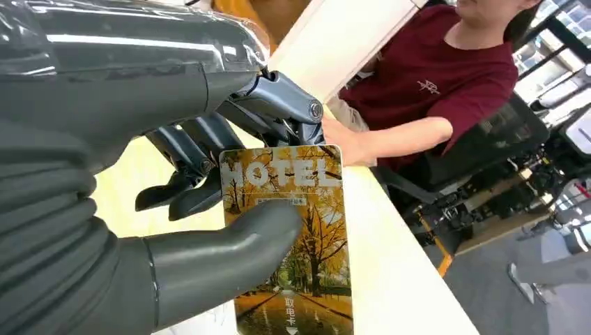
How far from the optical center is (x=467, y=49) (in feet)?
2.18

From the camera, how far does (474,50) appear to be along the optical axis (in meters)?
0.65

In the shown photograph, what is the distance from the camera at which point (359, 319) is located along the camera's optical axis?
33.6 cm

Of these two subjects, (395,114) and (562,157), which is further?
(562,157)

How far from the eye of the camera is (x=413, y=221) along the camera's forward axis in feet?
7.08

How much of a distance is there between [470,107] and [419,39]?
217 millimetres

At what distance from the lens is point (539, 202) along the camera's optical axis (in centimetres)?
163.7

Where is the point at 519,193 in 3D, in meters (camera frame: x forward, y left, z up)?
(1.649, -1.225, -0.134)

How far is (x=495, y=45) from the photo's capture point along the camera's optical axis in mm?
649

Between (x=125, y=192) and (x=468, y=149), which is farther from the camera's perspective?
(x=468, y=149)

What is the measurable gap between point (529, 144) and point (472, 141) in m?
0.14

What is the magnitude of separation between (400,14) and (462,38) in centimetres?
26.2

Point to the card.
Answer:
[320,244]

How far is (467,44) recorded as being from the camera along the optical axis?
66.3cm

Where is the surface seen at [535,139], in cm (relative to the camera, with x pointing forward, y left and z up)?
(79.0, -63.0, 7.9)

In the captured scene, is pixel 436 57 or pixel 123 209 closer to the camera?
pixel 123 209

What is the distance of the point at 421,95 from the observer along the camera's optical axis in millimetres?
730

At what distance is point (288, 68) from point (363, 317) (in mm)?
364
